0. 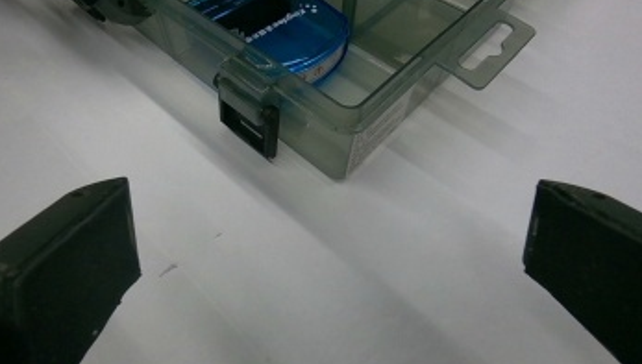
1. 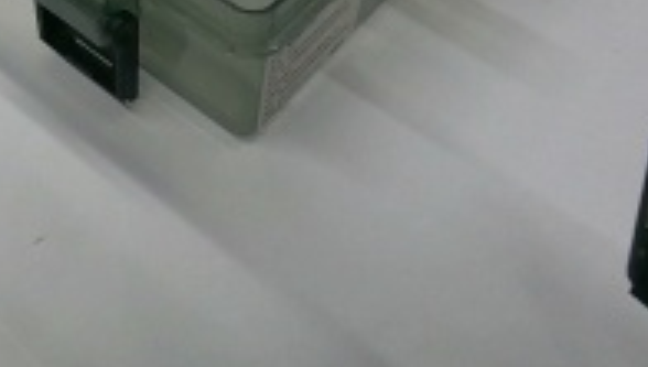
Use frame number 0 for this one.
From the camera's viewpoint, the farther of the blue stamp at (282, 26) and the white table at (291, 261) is the blue stamp.
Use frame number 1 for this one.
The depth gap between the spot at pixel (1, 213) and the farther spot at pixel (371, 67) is 2.9 centimeters.
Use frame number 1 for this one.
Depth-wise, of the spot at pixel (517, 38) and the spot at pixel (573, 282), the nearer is the spot at pixel (573, 282).
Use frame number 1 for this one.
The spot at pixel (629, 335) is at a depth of 14.5 centimeters.
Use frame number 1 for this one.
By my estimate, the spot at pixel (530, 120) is 16.6 centimeters from the camera.
